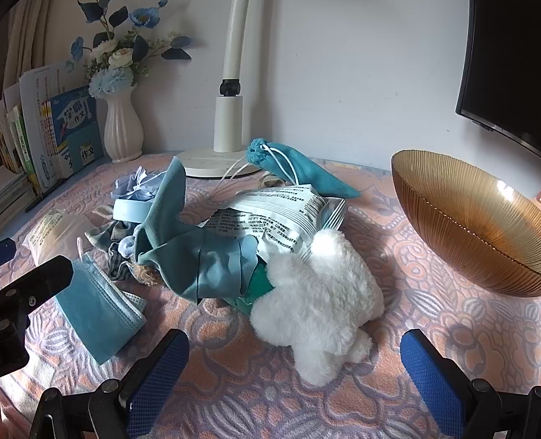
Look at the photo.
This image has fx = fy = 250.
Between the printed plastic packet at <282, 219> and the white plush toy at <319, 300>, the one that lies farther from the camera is the printed plastic packet.
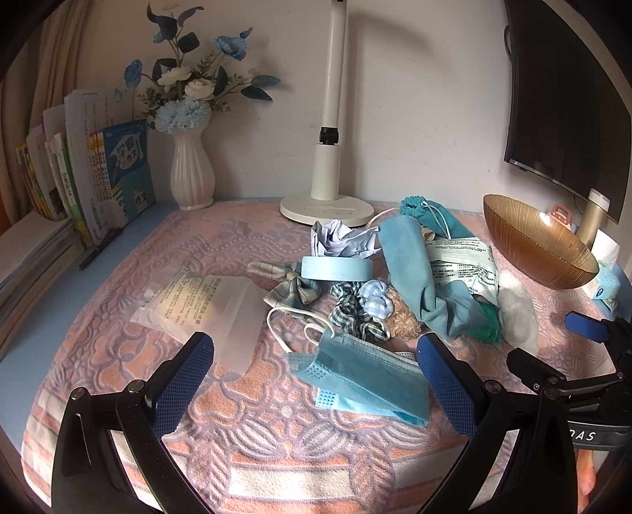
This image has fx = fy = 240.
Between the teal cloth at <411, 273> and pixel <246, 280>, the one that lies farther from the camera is pixel <246, 280>.
